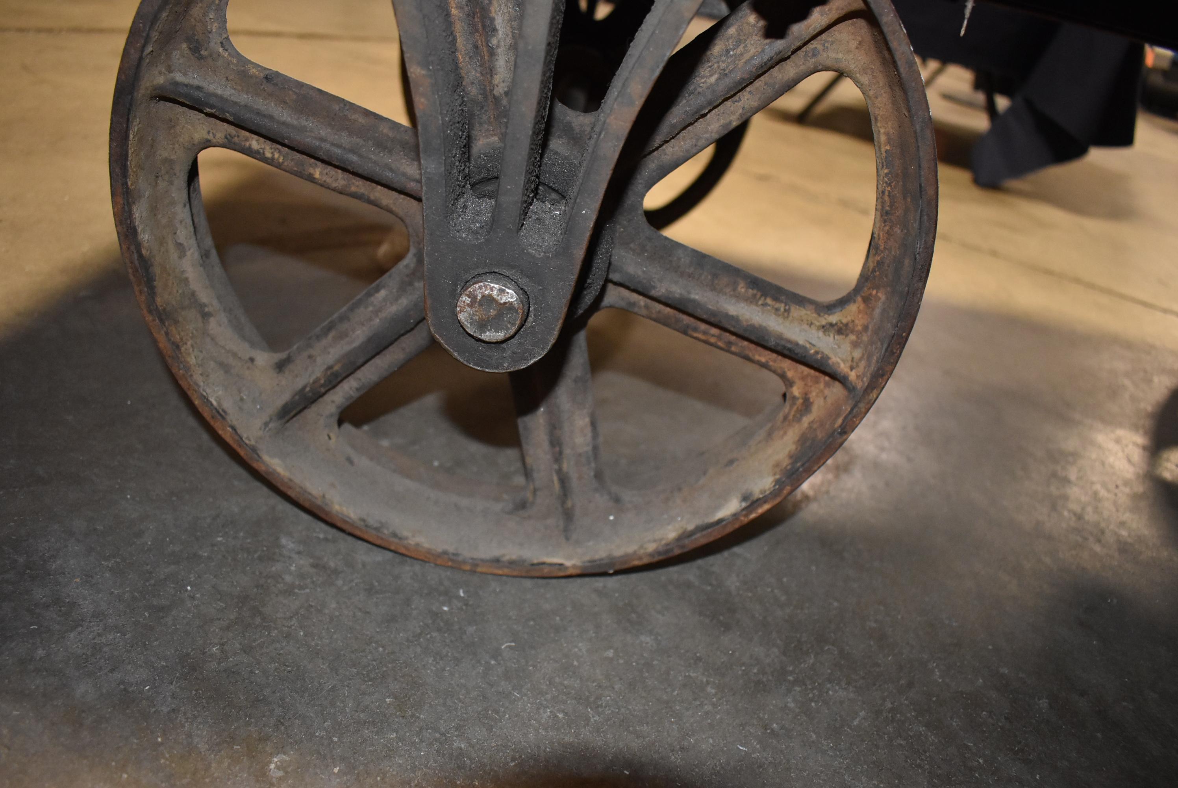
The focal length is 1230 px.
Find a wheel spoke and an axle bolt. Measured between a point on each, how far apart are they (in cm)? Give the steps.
Wheel spoke: pixel (736, 302), depth ≈ 51.6 cm
Axle bolt: pixel (491, 308), depth ≈ 44.6 cm
Difference across the image ≈ 9.7 cm
Depth difference = 51.6 - 44.6 = 7.0 cm
Distance = √(difference across the image² + depth difference²) = √(9.7² + 7.0²) = 12.0 cm
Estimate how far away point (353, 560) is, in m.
0.553
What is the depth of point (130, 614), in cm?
49.8
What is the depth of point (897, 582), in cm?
61.1
